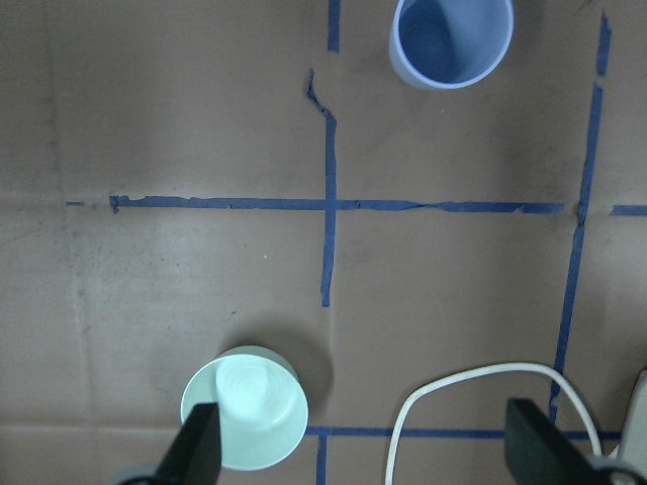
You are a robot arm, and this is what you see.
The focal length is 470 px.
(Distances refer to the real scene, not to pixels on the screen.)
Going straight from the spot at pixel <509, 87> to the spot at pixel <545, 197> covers 4.2 inches.
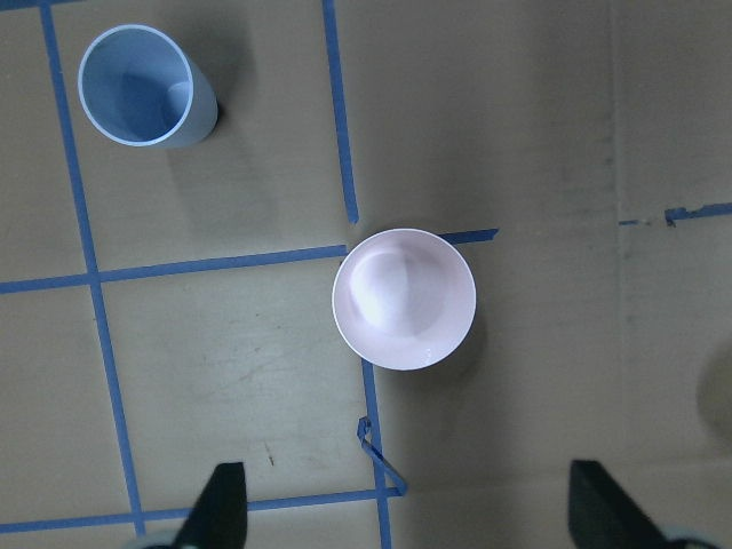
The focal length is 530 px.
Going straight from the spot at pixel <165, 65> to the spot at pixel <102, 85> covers 2.4 inches.
